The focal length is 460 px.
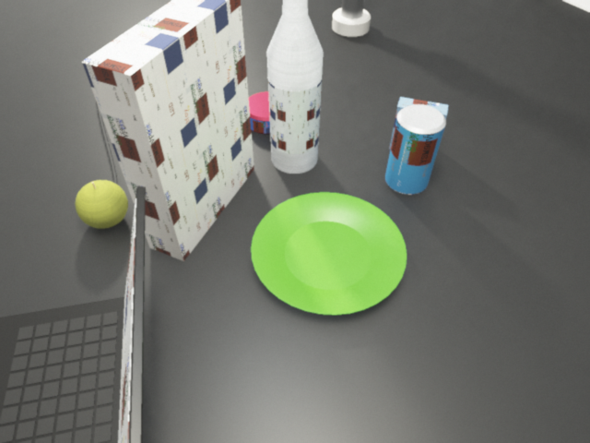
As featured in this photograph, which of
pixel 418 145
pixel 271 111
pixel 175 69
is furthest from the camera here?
pixel 271 111

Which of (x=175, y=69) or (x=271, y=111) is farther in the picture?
(x=271, y=111)

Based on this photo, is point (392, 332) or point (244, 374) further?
point (392, 332)

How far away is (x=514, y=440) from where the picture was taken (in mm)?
474

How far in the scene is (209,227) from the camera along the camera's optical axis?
662mm

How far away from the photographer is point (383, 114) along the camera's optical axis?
2.779 feet

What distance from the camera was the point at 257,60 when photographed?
3.196ft

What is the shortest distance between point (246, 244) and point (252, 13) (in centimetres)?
71.7

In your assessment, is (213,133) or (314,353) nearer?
(314,353)

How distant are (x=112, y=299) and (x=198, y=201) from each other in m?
0.16

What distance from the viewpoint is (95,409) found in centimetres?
48.1

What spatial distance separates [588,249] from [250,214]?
475 millimetres

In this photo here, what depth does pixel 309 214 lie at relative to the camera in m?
0.67

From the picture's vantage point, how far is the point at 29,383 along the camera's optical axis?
49.8 cm

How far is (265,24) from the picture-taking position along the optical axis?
3.553 ft

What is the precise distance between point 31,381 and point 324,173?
0.48 meters

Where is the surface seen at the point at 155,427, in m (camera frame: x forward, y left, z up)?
(0.481, 0.145, -0.213)

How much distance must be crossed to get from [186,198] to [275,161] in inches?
8.13

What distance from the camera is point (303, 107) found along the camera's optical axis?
0.65 meters

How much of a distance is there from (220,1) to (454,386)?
0.50 meters

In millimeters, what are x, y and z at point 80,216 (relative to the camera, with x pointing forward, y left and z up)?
(628, 290, 7)

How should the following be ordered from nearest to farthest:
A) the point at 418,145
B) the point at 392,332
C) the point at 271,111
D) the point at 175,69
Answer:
the point at 175,69 < the point at 392,332 < the point at 418,145 < the point at 271,111

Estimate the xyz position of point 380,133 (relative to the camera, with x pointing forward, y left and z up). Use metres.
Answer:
(0.811, -0.149, 0.154)
